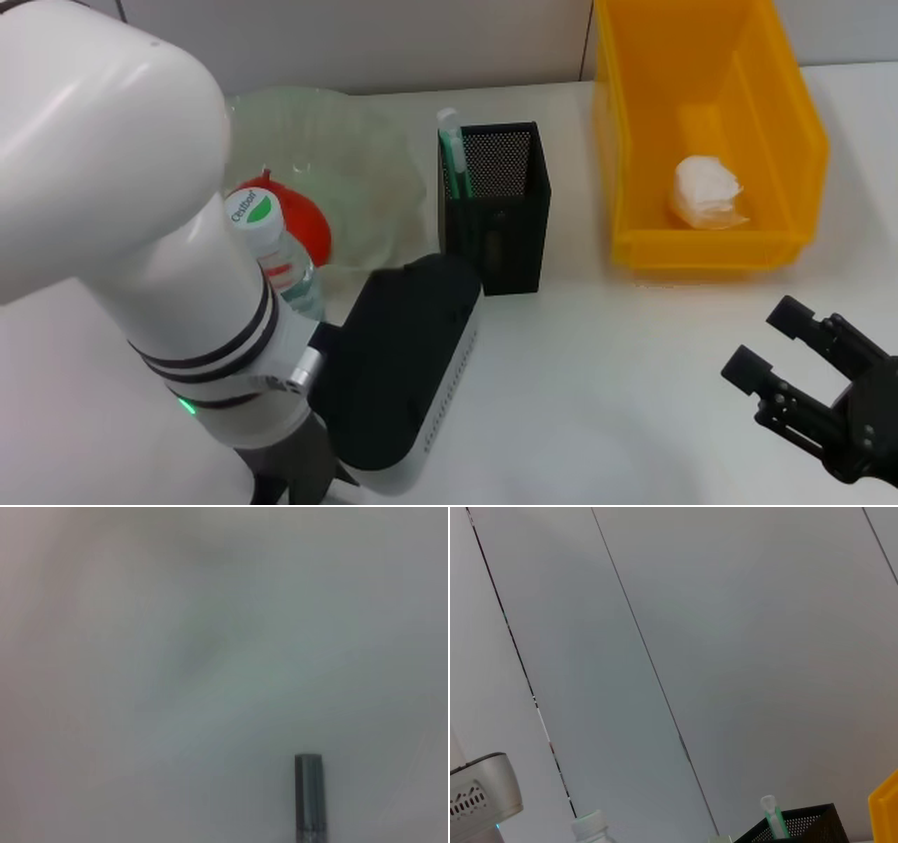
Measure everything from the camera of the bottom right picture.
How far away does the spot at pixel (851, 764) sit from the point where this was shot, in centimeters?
About 55.3 centimeters.
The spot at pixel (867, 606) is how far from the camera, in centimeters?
About 51.0 centimeters.
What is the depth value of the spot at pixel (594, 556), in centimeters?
About 79.7 centimeters.
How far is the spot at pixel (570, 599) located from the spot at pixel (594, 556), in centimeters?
About 11.5 centimeters.
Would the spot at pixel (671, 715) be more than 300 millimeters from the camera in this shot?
Yep.
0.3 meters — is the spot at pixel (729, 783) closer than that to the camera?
Nope.
